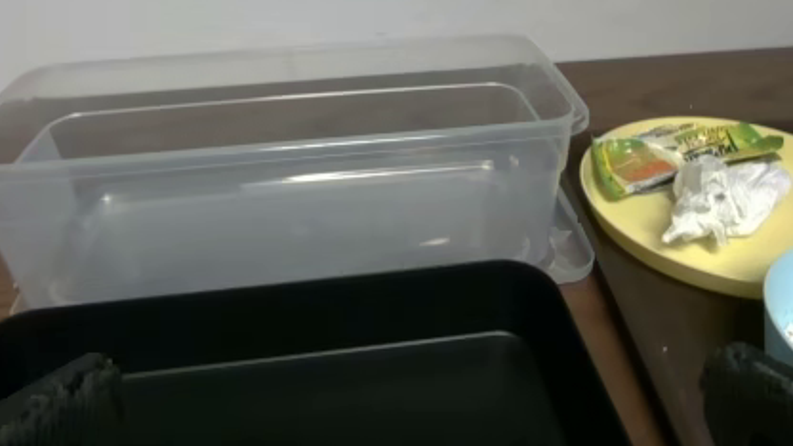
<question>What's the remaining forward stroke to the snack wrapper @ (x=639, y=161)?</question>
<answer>roughly 31.1 cm</answer>
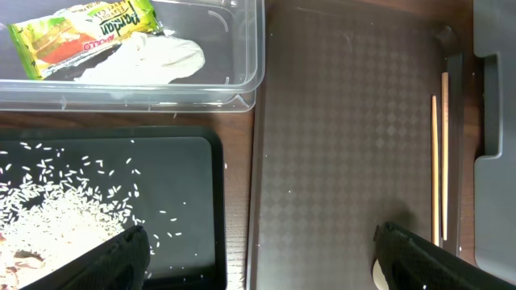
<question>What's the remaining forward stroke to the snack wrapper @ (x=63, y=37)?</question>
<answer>roughly 20.5 cm</answer>
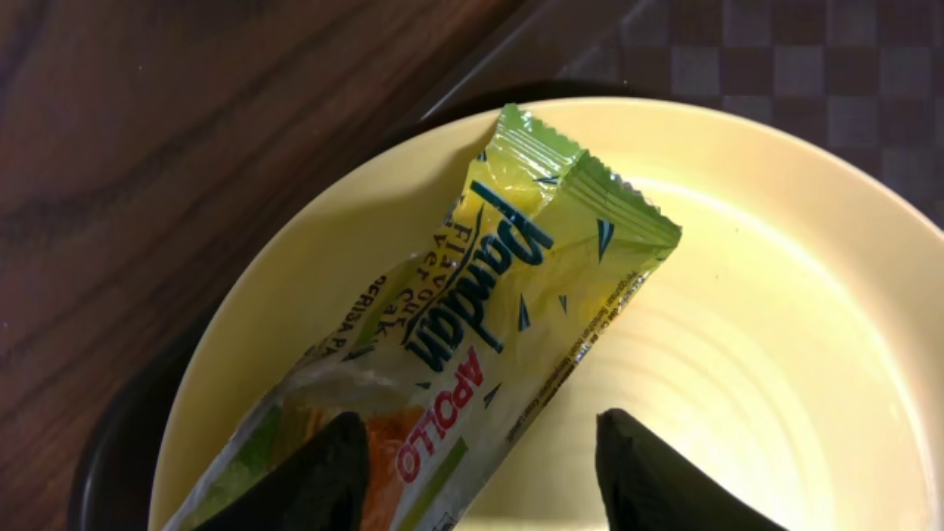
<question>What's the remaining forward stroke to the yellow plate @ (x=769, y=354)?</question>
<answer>roughly 1.9 cm</answer>
